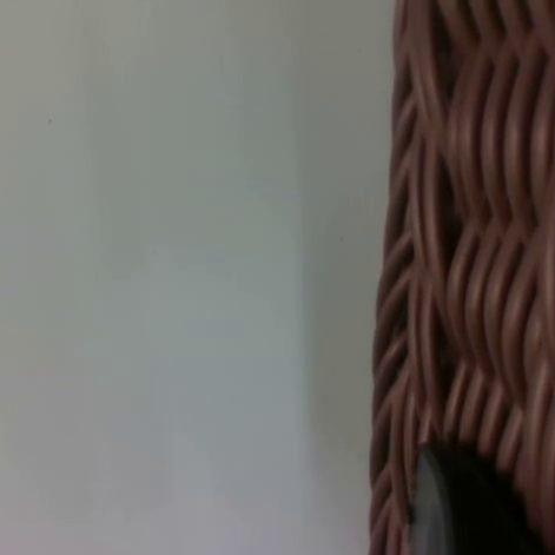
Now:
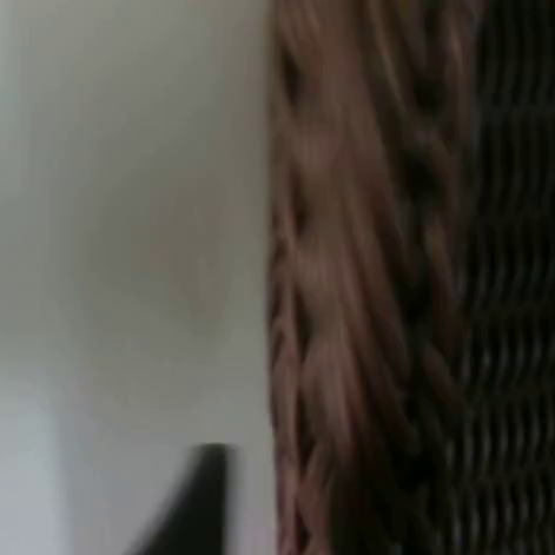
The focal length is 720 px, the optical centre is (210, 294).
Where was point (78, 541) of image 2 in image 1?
out of view
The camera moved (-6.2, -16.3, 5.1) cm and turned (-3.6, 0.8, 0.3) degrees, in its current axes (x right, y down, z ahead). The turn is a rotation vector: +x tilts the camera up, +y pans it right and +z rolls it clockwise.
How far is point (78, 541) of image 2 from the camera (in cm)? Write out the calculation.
In image 1: out of view, so can't triangulate
Depth by eye ≈ 15.5 cm
